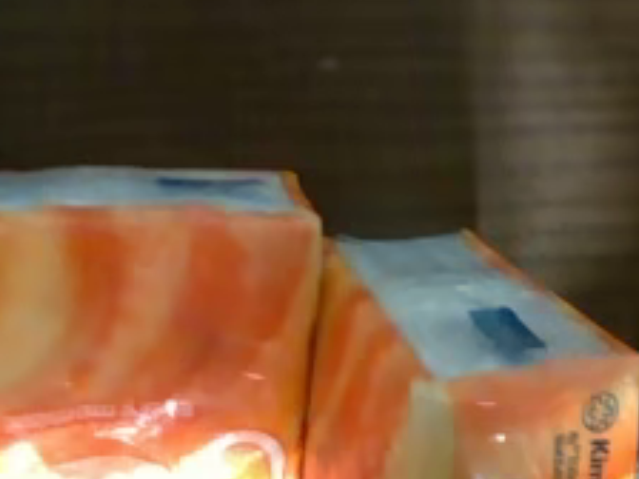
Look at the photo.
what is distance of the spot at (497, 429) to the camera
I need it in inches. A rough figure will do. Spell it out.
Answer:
three inches
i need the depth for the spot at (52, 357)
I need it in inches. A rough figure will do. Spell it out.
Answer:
four inches
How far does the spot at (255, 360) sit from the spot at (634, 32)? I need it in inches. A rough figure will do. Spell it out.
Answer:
three inches
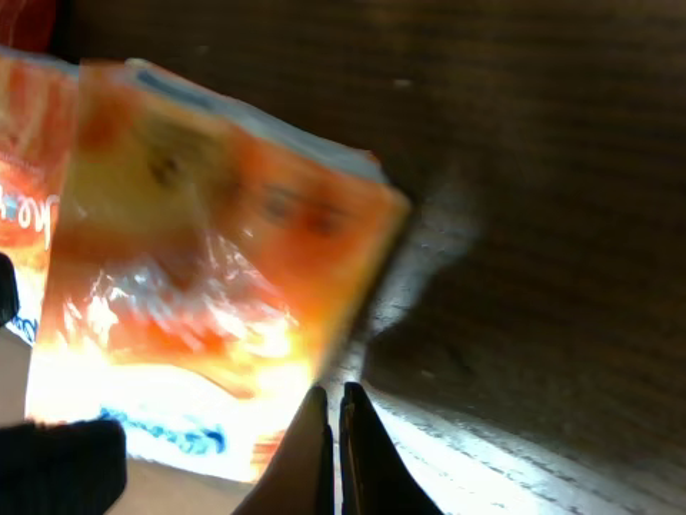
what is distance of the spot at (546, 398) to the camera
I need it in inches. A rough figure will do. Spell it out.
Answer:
three inches
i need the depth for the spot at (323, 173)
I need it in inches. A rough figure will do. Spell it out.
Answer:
three inches
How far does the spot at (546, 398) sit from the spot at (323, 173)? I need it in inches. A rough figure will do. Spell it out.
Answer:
two inches
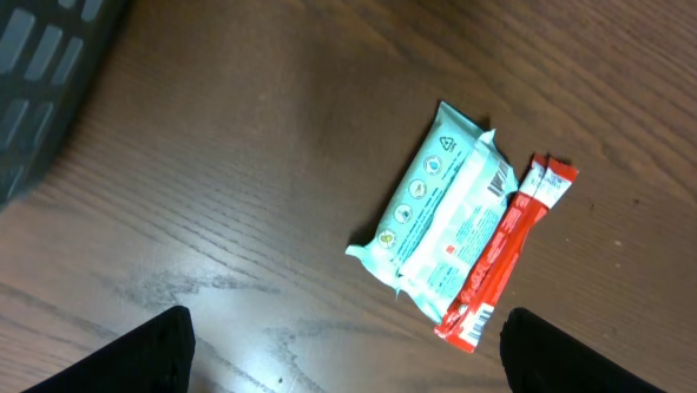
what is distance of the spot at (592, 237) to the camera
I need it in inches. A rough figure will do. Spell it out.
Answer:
twelve inches
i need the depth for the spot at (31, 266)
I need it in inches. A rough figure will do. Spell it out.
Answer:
ten inches
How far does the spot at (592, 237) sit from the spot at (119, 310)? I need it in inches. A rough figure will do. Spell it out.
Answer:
fourteen inches
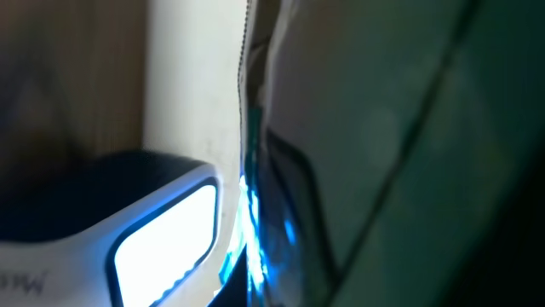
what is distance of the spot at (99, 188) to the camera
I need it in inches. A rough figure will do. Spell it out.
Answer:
six inches
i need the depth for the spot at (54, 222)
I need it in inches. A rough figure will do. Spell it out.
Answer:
five inches
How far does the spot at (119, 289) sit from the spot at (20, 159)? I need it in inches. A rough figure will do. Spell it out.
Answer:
three inches
